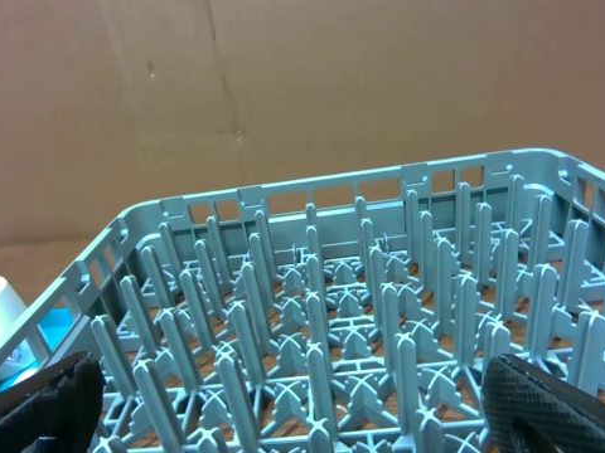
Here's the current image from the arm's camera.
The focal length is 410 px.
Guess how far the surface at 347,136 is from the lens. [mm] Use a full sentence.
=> The range from the camera to the surface at 347,136 is 581 mm.
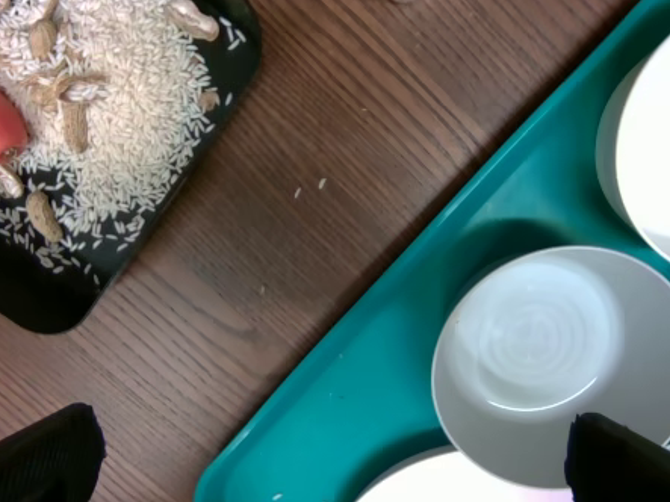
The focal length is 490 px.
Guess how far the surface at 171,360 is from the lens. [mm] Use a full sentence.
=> The range from the camera to the surface at 171,360 is 283 mm.
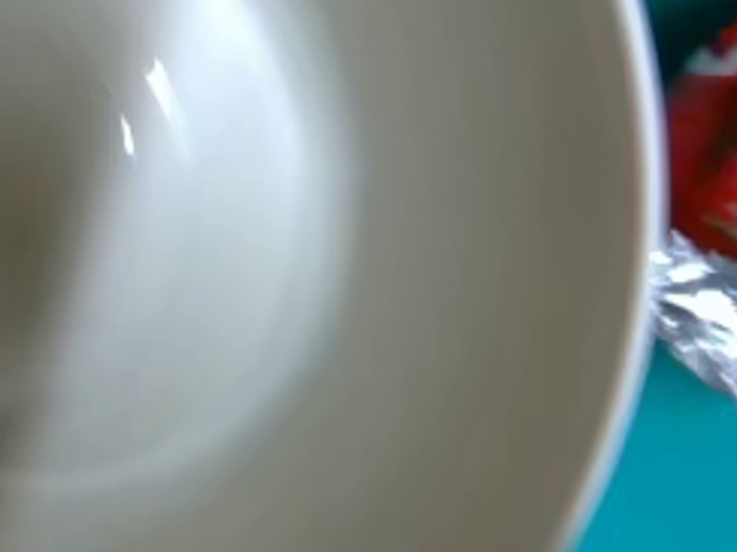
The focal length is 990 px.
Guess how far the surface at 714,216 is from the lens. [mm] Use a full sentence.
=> The range from the camera to the surface at 714,216 is 95 mm.
